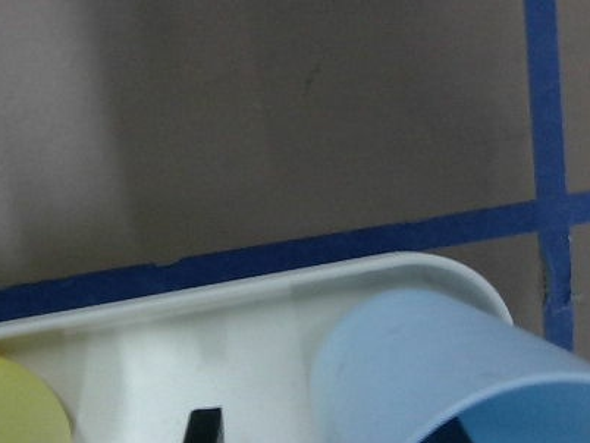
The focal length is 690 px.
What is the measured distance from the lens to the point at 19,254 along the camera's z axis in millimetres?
195

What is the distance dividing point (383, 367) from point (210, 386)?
71 mm

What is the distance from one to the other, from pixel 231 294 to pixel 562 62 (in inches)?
4.82

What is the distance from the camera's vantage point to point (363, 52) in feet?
0.65

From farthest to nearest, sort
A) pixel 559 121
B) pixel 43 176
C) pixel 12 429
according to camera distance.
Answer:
1. pixel 559 121
2. pixel 43 176
3. pixel 12 429

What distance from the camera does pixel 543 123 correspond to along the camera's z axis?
0.21 m

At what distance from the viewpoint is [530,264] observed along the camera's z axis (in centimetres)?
22.5

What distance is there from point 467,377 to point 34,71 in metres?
0.14

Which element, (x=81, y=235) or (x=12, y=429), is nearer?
(x=12, y=429)

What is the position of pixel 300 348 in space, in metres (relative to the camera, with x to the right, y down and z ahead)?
(0.002, 0.039, 0.213)

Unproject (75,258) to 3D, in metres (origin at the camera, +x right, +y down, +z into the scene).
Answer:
(-0.064, 0.011, 0.199)

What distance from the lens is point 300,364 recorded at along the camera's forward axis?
0.704 feet

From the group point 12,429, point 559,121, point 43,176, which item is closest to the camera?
point 12,429

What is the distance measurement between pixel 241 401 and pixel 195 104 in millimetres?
92

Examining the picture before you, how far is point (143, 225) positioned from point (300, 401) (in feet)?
0.24

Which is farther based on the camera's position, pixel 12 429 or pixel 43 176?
pixel 43 176

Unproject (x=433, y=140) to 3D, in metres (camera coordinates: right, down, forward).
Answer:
(0.042, -0.025, 0.208)

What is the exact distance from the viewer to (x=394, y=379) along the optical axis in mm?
154

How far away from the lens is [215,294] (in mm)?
205

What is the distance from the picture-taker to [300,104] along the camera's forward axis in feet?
0.65

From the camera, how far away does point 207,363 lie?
0.688 feet

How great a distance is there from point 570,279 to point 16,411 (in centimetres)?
17.3
